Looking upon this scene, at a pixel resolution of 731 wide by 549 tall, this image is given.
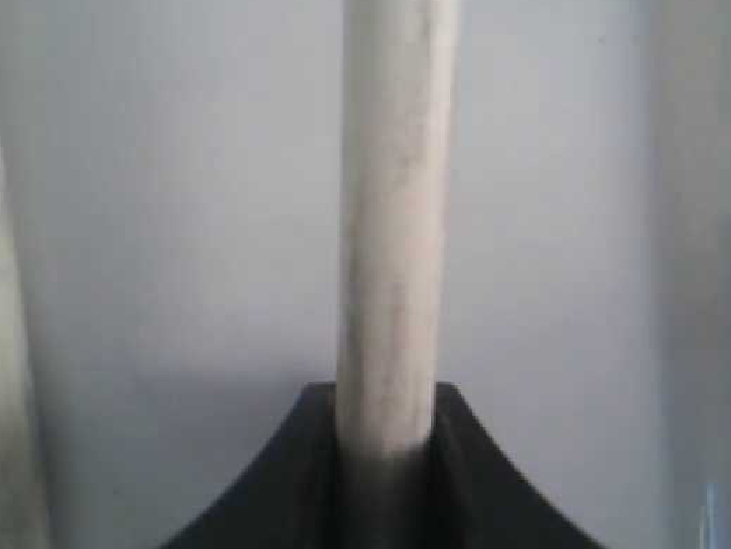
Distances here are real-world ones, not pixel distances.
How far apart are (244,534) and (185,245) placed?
7.1cm

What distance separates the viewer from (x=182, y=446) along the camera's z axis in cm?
14.4

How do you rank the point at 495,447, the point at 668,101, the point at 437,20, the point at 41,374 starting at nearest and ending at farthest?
the point at 437,20, the point at 495,447, the point at 668,101, the point at 41,374

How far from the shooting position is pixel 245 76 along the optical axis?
0.404ft

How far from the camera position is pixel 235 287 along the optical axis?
0.440 ft

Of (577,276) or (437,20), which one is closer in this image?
(437,20)

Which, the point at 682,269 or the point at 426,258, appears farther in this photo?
the point at 682,269

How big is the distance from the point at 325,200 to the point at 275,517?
0.066 meters

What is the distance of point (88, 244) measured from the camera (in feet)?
0.435

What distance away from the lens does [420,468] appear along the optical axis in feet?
0.301

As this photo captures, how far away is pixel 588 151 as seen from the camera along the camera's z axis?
124 millimetres

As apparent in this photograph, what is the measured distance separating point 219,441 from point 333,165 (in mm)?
61

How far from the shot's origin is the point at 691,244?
0.414 ft

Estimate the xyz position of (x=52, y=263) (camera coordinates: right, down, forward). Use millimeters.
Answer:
(-60, -2, 134)

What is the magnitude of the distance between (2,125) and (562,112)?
10.2cm

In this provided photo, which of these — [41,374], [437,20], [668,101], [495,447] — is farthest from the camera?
[41,374]

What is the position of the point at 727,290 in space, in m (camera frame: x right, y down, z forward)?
(0.066, 0.003, 0.126)

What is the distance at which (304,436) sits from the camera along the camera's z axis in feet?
0.313

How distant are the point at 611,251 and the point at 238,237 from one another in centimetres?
7.0

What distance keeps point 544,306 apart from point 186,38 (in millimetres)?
82

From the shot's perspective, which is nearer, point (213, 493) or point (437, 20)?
point (437, 20)

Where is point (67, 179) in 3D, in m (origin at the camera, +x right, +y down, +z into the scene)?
(-0.055, -0.018, 0.129)

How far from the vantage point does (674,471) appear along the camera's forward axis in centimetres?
13.9
